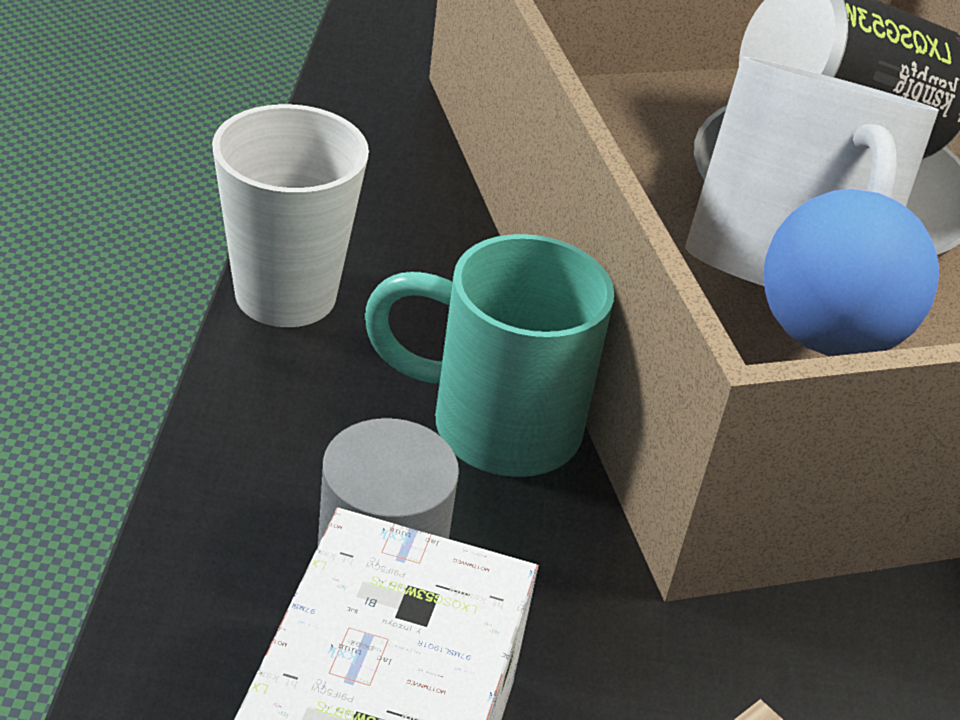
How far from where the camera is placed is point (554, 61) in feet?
2.21

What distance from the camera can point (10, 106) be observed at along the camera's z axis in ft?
7.45

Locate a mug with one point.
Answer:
(503,369)

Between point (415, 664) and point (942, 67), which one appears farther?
point (942, 67)

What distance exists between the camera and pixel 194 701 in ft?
1.77

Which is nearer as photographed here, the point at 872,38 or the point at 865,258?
the point at 865,258

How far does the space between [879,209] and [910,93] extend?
0.725 ft

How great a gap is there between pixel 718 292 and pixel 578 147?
14.4cm

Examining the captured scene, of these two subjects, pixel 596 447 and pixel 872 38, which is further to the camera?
pixel 872 38

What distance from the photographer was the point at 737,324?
73.3 centimetres

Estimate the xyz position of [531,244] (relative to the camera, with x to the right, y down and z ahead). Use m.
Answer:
(0.022, -0.050, 0.637)

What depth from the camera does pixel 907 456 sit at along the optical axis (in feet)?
1.89

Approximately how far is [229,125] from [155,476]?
6.43 inches

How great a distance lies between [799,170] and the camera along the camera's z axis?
636mm

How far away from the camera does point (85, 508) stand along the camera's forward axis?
169.0 cm

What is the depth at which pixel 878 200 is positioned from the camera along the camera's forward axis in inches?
22.17

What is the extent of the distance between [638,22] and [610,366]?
323mm

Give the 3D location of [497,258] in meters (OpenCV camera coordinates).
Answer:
(0.008, -0.044, 0.638)
